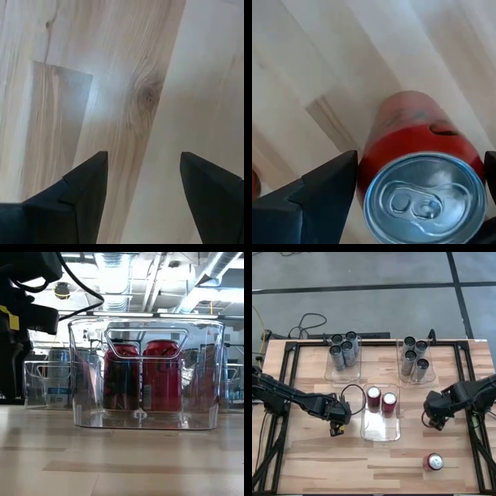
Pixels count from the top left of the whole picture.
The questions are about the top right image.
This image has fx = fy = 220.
Query: From the wrist camera view, how far is the red can near (421, 152) from the fingertips, in inches? Digits only.
Result: 0.9
